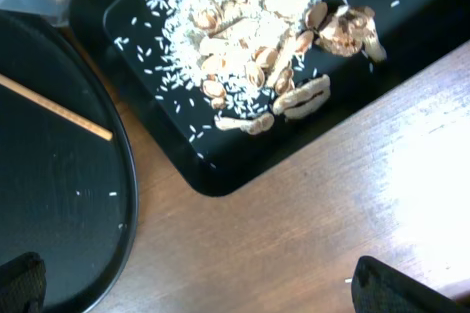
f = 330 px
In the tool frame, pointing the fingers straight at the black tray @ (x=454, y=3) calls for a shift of 18.5 cm to the right and 7.3 cm up.
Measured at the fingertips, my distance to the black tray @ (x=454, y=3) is 27.3 cm.
